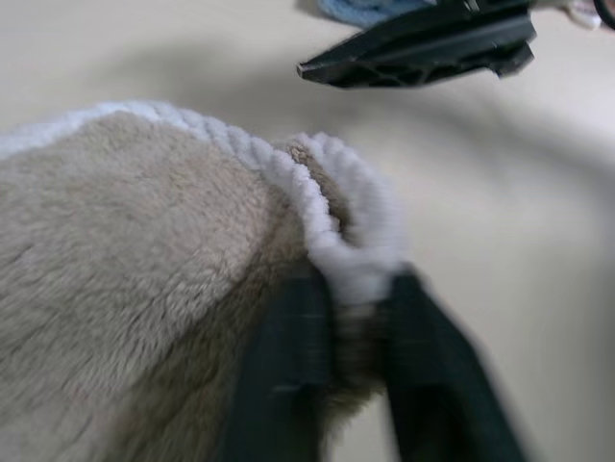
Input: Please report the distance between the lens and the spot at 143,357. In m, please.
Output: 0.082 m
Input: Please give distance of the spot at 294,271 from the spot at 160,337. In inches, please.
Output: 1.3 in
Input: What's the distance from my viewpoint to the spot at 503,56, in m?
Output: 0.128 m
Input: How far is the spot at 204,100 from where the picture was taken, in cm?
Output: 19.1 cm
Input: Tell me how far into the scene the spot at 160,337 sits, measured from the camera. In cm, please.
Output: 8.3 cm
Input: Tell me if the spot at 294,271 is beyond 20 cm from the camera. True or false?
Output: false
